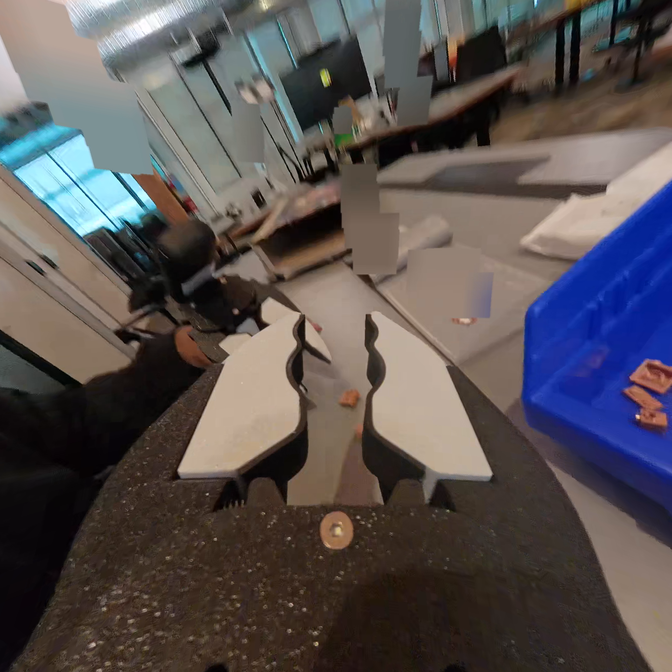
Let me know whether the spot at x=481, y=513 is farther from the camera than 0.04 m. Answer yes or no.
Yes
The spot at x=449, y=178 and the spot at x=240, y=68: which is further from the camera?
The spot at x=240, y=68
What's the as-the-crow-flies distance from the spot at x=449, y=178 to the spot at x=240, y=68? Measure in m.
6.13 m
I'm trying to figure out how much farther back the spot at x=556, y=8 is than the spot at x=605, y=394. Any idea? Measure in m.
3.06 m
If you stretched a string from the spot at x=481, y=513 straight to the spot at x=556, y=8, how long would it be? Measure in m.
5.55 m
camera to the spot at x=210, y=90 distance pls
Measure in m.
4.71 m
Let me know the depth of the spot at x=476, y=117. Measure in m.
2.24 m
